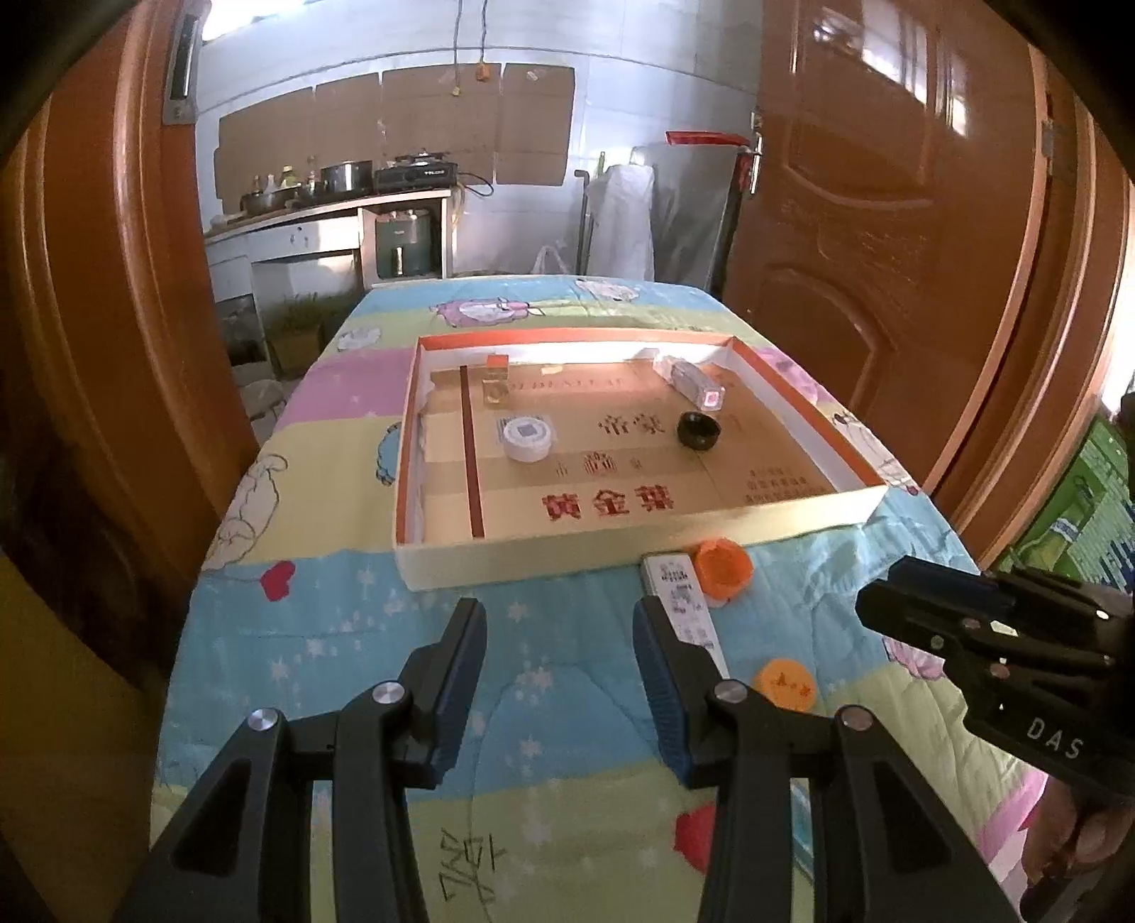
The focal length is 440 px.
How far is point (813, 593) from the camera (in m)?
0.208
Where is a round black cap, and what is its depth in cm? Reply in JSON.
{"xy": [699, 432], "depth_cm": 28.4}
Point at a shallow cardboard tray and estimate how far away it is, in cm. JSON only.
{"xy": [639, 547], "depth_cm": 20.6}
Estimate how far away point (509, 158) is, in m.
1.564
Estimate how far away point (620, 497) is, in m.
0.251
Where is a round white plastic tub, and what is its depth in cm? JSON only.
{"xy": [527, 439], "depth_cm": 25.8}
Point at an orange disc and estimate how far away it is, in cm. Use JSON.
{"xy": [784, 686], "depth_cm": 15.8}
